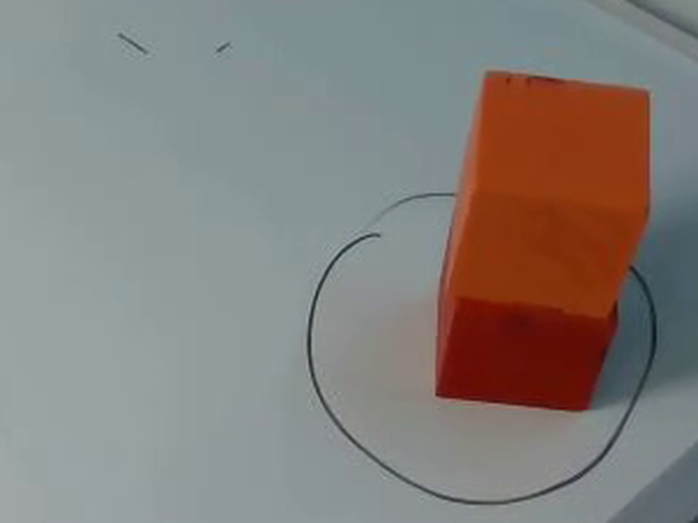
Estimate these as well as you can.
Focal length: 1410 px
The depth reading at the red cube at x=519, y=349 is 462 mm.
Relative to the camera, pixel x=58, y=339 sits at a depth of 495 mm.
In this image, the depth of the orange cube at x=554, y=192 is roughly 413 mm.
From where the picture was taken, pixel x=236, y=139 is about 566 mm away.
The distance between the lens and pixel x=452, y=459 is 469 mm.
